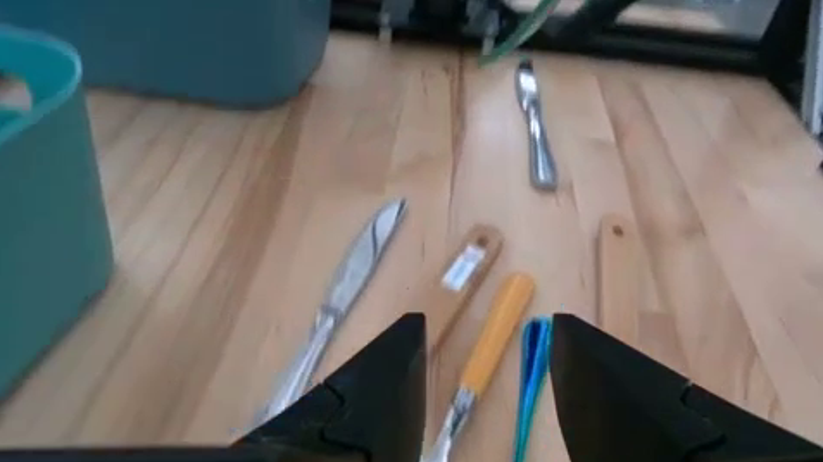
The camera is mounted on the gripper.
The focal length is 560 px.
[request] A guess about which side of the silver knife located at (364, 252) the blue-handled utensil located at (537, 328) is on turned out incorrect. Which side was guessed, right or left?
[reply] left
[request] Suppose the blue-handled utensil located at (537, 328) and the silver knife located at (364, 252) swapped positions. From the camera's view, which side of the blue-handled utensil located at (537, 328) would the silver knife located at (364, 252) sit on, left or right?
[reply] right
